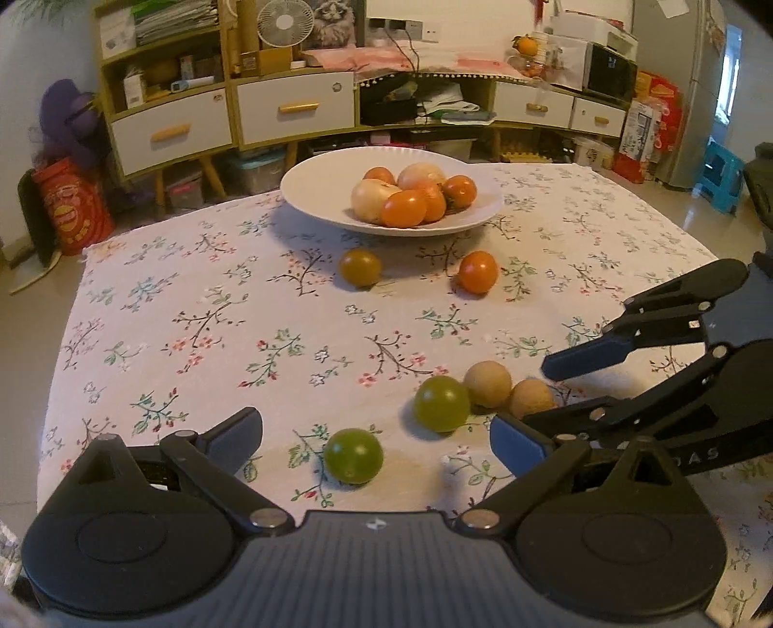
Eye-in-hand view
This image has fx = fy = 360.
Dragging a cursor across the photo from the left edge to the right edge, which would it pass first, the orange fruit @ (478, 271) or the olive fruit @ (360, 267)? the olive fruit
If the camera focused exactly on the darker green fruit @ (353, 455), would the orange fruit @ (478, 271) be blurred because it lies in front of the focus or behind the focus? behind the focus
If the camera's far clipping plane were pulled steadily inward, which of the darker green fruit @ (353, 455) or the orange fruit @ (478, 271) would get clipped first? the orange fruit
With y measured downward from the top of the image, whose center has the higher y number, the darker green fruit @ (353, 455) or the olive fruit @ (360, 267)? the darker green fruit
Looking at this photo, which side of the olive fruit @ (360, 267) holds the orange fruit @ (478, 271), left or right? right
